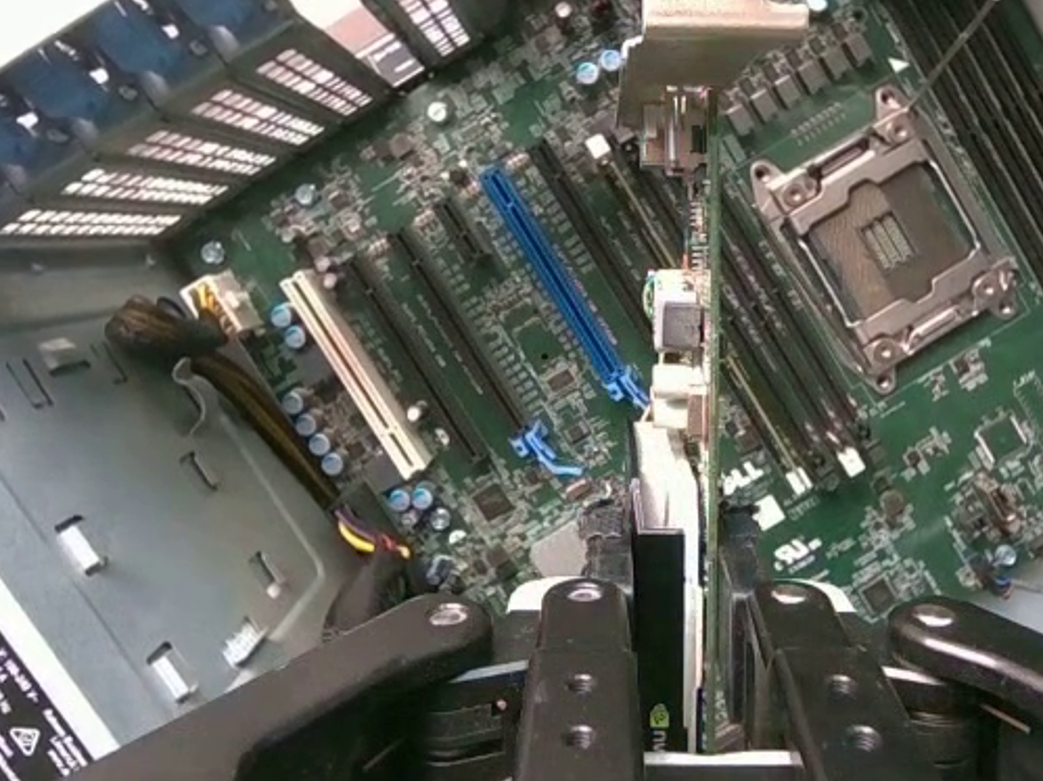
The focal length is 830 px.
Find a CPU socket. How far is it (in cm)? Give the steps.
Position in the image: (878, 216)
Opposite edges: (834, 148), (946, 332)
Span in pixels = √((946 − 834)² + (332 − 148)²) = 215 px
True span ≈ 8.3 cm
Distance = focal length × true span / span in pixels = 830 × 8.3 / 215 = 32.0 cm
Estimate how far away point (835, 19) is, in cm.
30.9
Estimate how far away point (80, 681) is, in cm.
17.4
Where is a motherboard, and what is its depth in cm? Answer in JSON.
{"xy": [956, 376], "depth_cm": 32.1}
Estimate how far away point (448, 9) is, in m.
0.254
